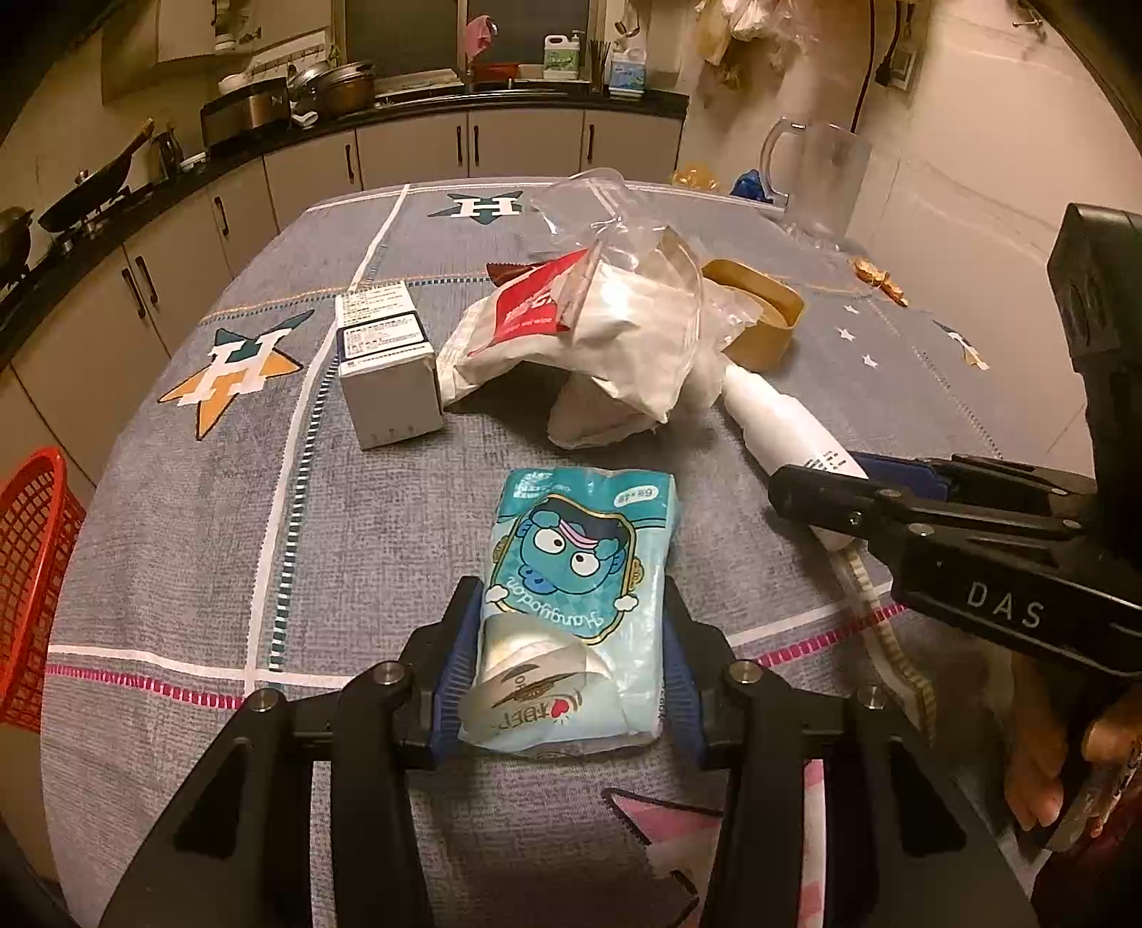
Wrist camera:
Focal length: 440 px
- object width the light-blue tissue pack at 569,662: 4.4 cm
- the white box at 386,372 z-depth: 14.0 cm
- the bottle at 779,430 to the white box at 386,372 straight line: 14.8 cm
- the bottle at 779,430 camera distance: 15.7 cm
